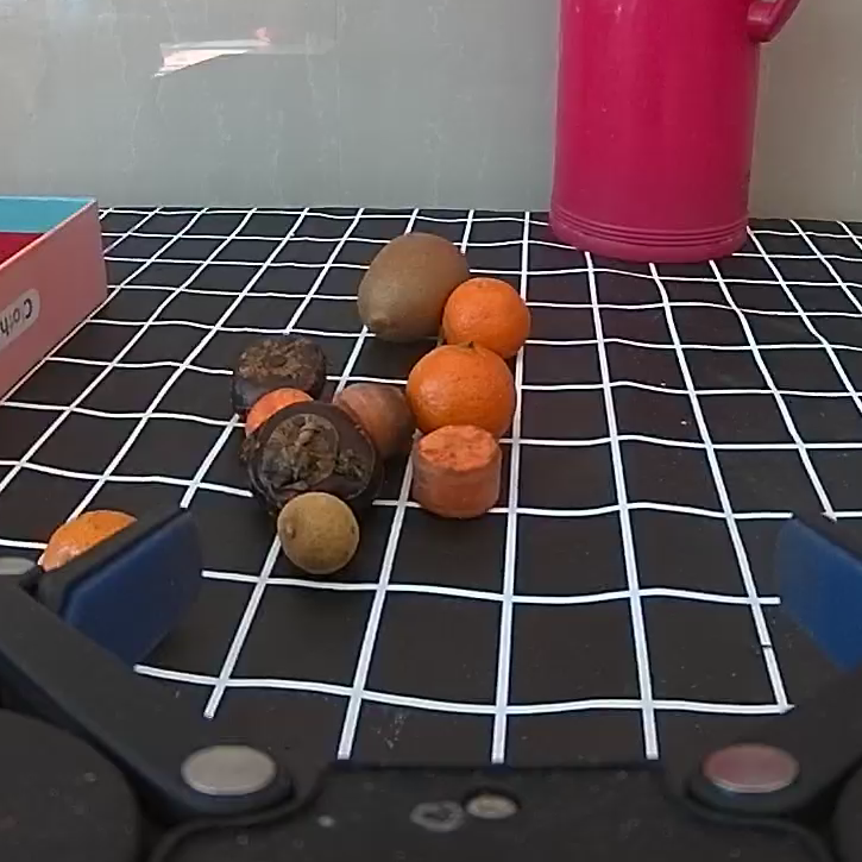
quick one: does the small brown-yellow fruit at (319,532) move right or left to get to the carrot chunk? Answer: right
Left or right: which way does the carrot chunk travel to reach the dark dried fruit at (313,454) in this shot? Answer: left
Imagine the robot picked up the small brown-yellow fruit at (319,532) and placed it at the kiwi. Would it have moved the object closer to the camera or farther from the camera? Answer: farther
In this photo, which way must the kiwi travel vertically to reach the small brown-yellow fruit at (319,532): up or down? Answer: down
